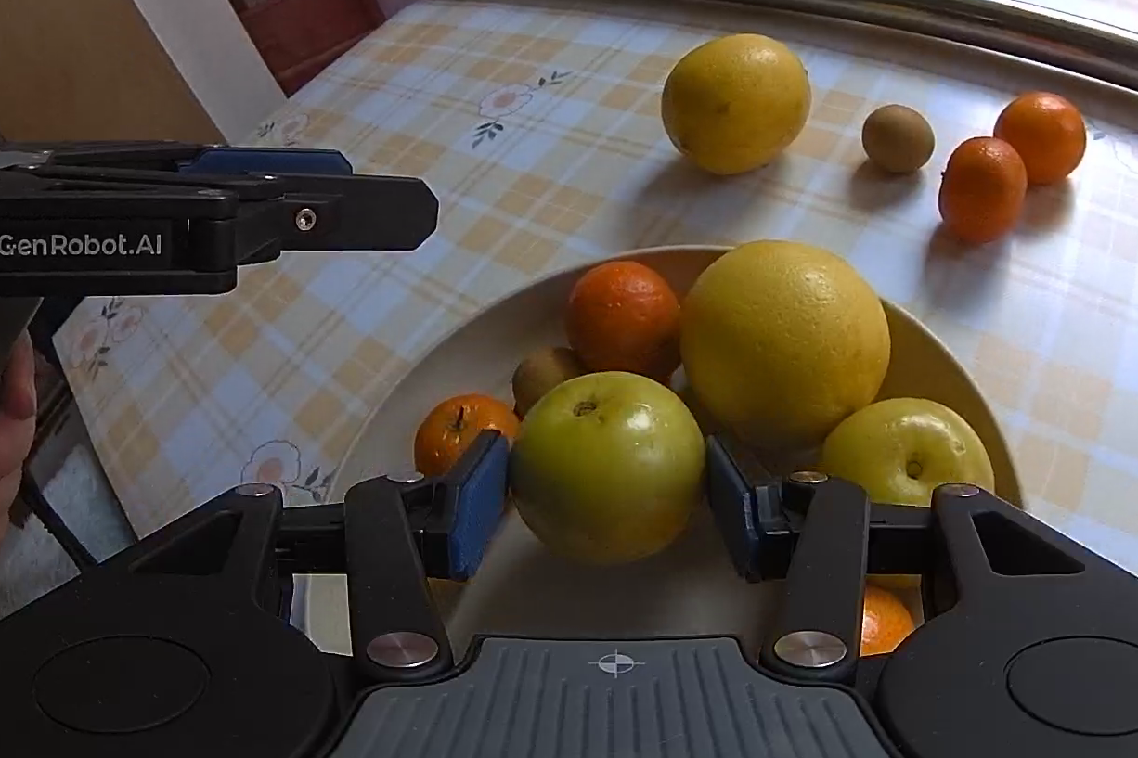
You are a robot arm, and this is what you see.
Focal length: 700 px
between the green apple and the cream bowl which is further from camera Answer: The cream bowl
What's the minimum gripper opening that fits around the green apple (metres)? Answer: Approx. 0.04 meters
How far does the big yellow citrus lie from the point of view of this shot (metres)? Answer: Approx. 0.17 meters
